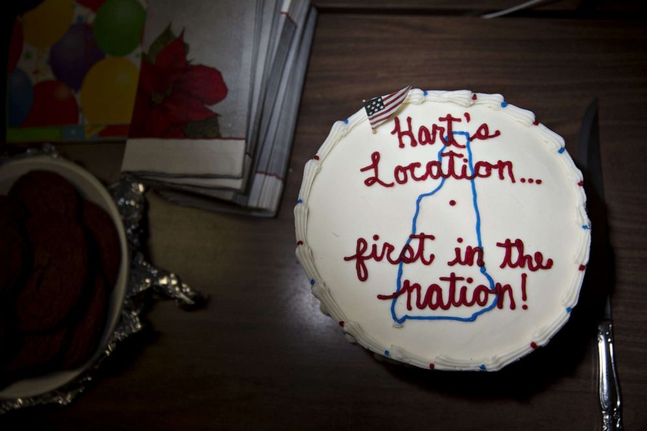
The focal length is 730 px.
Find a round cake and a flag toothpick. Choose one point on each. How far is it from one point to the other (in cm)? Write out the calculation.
Round cake: at (445, 230), depth ≈ 57.3 cm
Flag toothpick: at (384, 107), depth ≈ 58.4 cm
Difference in the image plane ≈ 10.9 cm
Depth difference = 58.4 − 57.3 = 1.1 cm
Total distance = √(difference in the image plane² + depth difference²) = √(10.9² + 1.1²) = 11.0 cm
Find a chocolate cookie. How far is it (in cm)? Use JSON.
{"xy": [52, 272], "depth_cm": 62.0}
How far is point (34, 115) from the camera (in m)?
0.737
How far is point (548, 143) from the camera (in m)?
0.590
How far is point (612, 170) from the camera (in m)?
0.677
